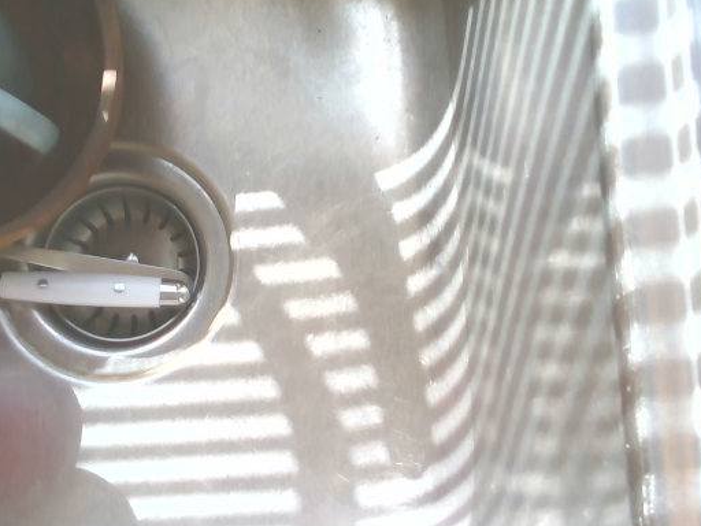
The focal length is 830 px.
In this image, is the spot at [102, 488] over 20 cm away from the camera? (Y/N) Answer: Y
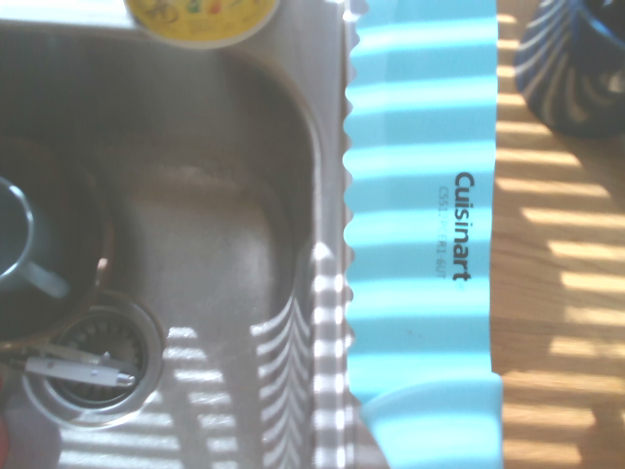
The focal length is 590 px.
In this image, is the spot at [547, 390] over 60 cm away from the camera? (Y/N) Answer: N
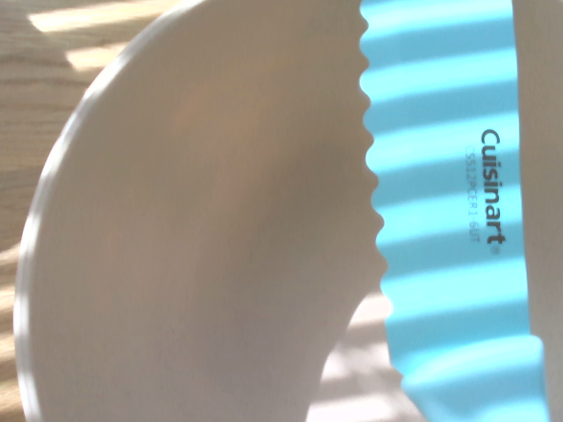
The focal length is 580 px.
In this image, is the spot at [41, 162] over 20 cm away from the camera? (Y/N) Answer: Y
